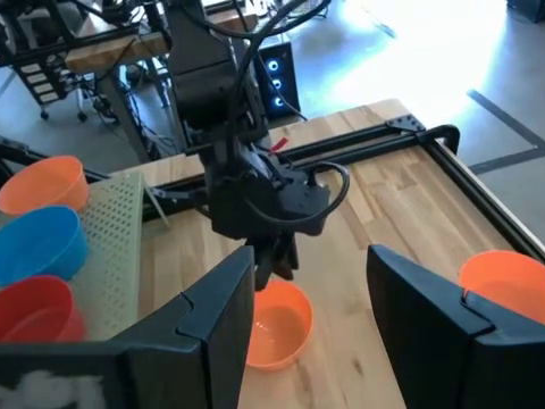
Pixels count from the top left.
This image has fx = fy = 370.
### Operator check: the orange bowl seen at (276,324) left or right of TCP?
left

### Estimate depth: the orange bowl seen at (276,324). (Unit: millimeters) Leave out the unit.
511

